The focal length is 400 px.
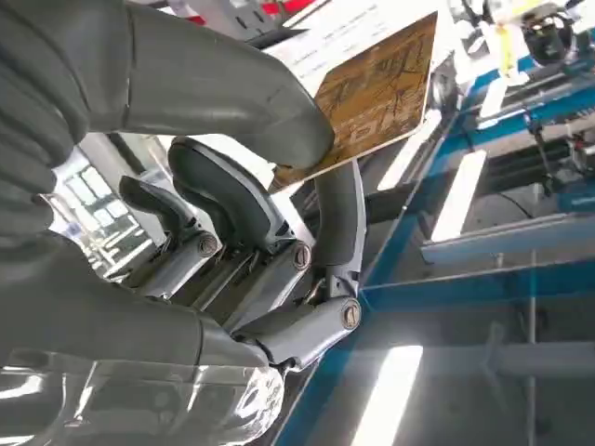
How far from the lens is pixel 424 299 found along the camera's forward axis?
245.7cm

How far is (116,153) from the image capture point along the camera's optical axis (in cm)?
377.1

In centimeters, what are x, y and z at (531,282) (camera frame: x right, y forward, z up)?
(126.1, 207.0, -31.8)

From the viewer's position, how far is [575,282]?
1.953 meters

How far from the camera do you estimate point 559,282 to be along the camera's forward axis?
1990mm

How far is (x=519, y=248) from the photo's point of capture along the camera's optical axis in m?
2.327

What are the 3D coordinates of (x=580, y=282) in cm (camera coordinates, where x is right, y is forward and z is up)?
(144.7, 193.8, -30.7)

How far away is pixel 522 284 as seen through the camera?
6.906 feet

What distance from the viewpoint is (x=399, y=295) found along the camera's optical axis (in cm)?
254.4

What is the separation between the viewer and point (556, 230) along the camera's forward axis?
7.086 ft

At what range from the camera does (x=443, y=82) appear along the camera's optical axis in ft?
17.006
